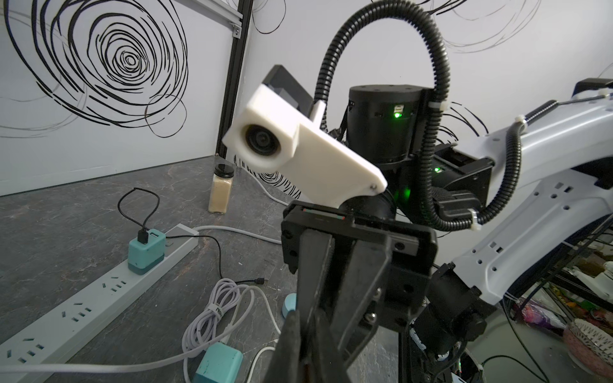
A puck slides from the white power strip horizontally toward the left border of the image. Will it go over the image's central vertical line?
No.
If this photo were mirrored left-to-right, would the white power strip appear on the left or right of the teal charger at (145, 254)?
Right.
To put the teal charger at the image centre by turning the camera, should the camera turn left or right?
Left.
